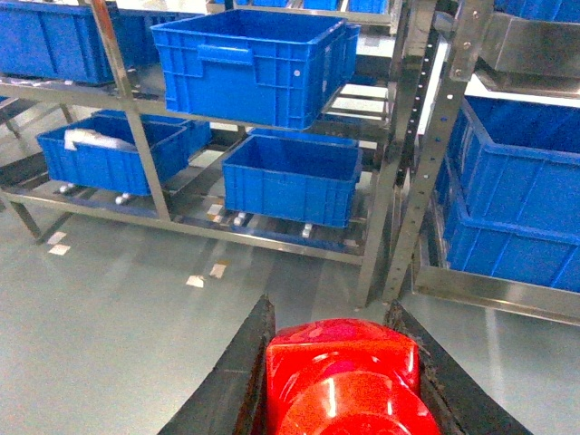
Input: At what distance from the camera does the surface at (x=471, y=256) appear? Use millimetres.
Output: 871 millimetres
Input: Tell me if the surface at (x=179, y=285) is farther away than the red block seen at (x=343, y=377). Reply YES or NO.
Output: YES
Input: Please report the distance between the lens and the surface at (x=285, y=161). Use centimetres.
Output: 140.7 centimetres
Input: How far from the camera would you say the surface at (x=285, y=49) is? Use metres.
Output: 0.636 metres
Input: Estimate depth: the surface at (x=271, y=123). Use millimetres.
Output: 730 millimetres
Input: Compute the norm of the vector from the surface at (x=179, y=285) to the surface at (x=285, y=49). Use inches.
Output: 37.3 inches
